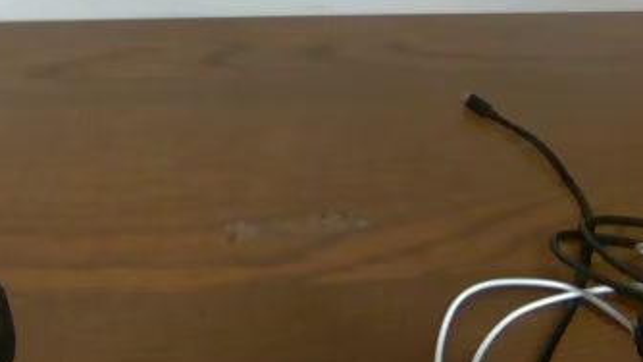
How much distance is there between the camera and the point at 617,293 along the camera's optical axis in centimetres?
33.7

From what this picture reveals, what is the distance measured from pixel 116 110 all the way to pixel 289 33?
191mm

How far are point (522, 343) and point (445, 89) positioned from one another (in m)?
0.25

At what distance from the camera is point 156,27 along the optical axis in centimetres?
56.9

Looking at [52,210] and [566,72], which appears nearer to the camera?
[52,210]

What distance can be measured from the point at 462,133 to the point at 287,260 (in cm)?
17.9

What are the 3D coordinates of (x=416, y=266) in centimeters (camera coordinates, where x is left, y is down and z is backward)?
(-5.2, 4.6, -34.7)

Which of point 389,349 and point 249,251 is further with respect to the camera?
point 249,251

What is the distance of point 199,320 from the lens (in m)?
0.31

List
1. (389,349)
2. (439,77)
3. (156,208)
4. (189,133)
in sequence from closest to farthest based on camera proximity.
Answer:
(389,349) < (156,208) < (189,133) < (439,77)

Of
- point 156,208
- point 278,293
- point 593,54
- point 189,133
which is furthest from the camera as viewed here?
point 593,54

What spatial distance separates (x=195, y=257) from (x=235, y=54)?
24.1cm

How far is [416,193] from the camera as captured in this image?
396 mm

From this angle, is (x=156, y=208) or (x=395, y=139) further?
(x=395, y=139)

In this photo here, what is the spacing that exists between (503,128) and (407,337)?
0.21 meters

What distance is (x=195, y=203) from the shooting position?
379 millimetres

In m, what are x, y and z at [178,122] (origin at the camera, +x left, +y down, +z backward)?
(0.103, -0.043, -0.447)

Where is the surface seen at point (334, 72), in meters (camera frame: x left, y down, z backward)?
(-0.010, -0.091, -0.516)

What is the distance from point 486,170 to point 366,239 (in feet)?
0.36

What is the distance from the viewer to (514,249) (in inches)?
14.19

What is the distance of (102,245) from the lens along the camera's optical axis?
347 millimetres

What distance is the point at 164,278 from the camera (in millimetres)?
331

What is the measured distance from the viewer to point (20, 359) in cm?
28.8
